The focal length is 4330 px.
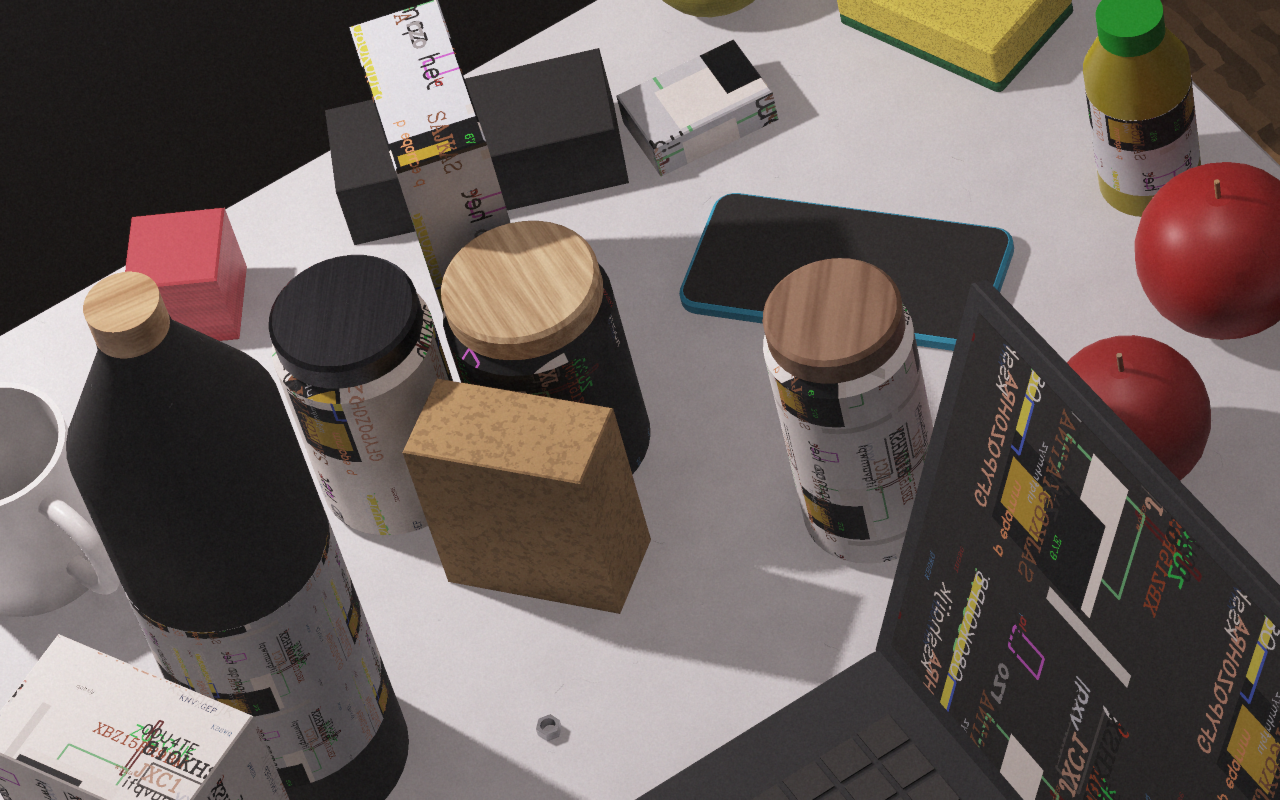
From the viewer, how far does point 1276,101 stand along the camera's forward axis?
2.98 m

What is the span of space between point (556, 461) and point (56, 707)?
0.25 metres

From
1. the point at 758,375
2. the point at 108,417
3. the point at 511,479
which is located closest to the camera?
the point at 108,417

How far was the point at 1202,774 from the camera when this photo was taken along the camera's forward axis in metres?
1.68

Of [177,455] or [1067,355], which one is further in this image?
[1067,355]

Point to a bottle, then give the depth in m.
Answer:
[229, 544], 1.706 m

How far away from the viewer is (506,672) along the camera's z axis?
1.90m

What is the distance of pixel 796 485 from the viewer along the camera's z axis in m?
1.89

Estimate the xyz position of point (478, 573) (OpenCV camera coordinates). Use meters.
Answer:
(-0.072, 0.077, 1.922)

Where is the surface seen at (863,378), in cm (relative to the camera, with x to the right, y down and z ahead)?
(9.3, -0.9, 180.5)

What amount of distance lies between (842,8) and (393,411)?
351 mm

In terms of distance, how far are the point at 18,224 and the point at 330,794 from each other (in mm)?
601

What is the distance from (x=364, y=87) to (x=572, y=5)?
13.4 centimetres

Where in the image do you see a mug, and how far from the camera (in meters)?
(44,513), 1.915 meters

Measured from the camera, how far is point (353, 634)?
1802 millimetres

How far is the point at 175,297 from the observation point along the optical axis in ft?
6.64

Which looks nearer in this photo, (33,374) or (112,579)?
(112,579)

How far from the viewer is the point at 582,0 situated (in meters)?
2.46

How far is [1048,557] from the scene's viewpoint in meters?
1.73
